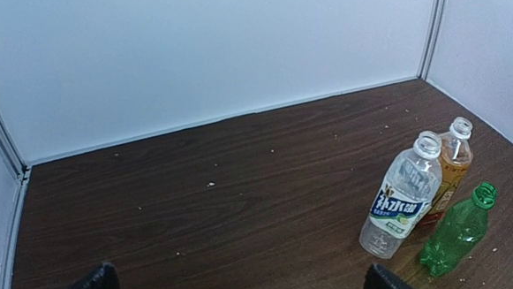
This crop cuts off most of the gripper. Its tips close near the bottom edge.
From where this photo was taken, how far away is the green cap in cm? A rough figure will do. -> 25cm
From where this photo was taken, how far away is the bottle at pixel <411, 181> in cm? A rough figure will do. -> 28cm
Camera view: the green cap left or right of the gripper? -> Right
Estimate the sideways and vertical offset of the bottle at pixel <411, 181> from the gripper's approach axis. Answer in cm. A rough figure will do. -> Right: 19cm; down: 8cm
